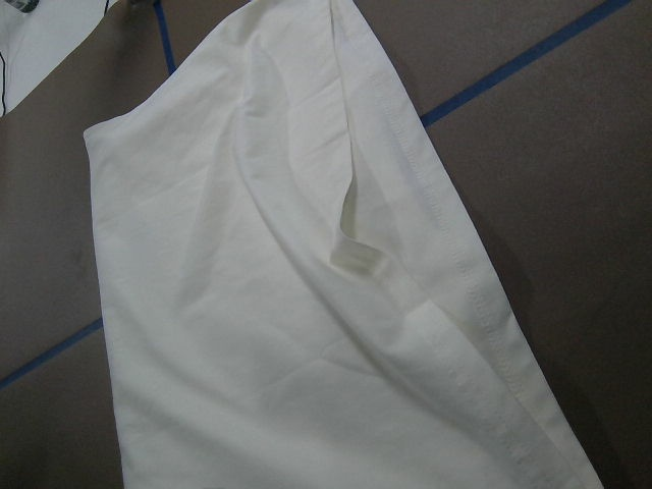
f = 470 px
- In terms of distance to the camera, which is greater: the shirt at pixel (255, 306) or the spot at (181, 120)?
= spot at (181, 120)
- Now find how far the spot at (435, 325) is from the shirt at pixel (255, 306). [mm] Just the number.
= 147
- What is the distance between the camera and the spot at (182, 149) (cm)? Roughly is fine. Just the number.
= 47
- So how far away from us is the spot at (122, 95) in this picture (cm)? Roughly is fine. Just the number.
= 55
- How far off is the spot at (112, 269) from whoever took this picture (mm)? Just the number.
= 463
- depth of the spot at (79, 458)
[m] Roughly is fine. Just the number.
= 0.42
